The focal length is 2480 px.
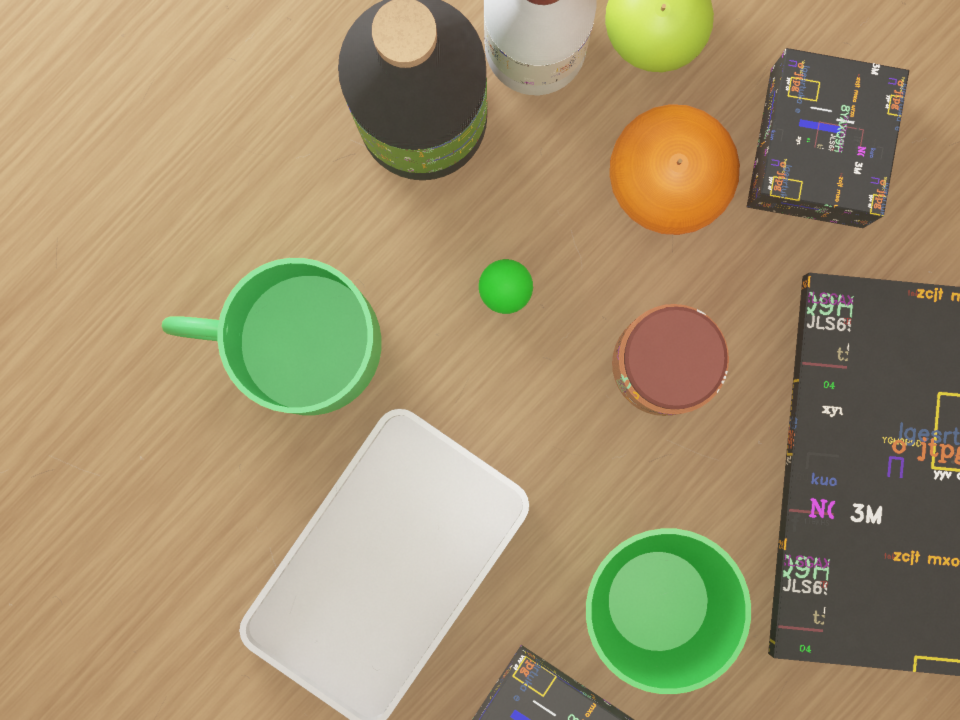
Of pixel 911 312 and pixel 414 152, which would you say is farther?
pixel 911 312

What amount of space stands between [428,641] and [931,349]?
13.20 inches

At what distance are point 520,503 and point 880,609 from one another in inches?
8.47

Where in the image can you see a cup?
[668, 611]

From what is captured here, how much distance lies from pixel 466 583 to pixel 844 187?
0.316 meters

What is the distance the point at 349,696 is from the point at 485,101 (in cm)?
35.9

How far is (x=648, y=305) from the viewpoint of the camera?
1.453 metres

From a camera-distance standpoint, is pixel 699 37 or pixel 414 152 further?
pixel 699 37

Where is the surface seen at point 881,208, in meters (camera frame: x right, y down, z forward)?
(0.222, -0.084, 1.374)

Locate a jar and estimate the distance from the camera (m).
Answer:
[670,360], 1.348 m

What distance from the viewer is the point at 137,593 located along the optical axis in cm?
144.9

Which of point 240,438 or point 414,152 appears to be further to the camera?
point 240,438

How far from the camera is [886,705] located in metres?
1.444

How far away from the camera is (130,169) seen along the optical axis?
4.781 feet

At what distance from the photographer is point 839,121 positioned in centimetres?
137.6

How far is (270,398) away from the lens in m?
1.445

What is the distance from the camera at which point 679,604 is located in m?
1.443

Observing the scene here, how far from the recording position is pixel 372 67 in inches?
48.35

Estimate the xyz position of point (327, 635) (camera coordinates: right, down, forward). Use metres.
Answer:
(-0.089, 0.160, 1.444)
